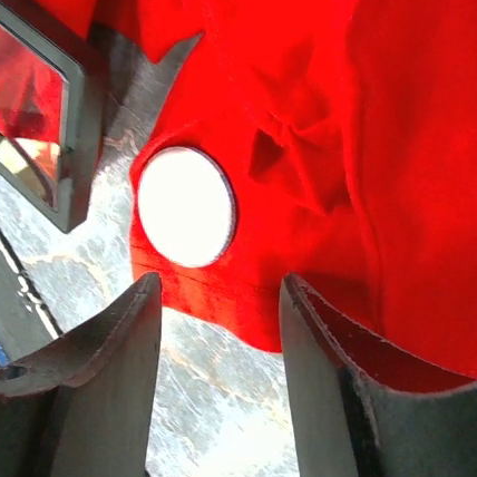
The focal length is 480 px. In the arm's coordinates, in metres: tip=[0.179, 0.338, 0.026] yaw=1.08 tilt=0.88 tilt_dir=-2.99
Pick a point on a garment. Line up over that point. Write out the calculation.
Garment: at (347, 97)
Where the gripper would land: (232, 275)
Gap right in the image ≈ 0.049 m
Gap up in the image ≈ 0.053 m
Image right, in the arm's axes = (cos(yaw), sin(yaw)) = (cos(1.08), sin(1.08)) = (0.471, 0.882)
Image up, in the arm's axes = (-sin(yaw), cos(yaw)) = (-0.882, 0.471)
Move = gap right × image right + gap up × image up = 0.049 × (0.471, 0.882) + 0.053 × (-0.882, 0.471) = (-0.024, 0.068) m
New position = tip + move = (0.179, 0.338) + (-0.024, 0.068) = (0.155, 0.406) m
Distance to move = √((-0.024)² + 0.068²) = 0.072 m
Lined up before moving (within 0.02 m)? 0.072 ≥ 0.02, so no
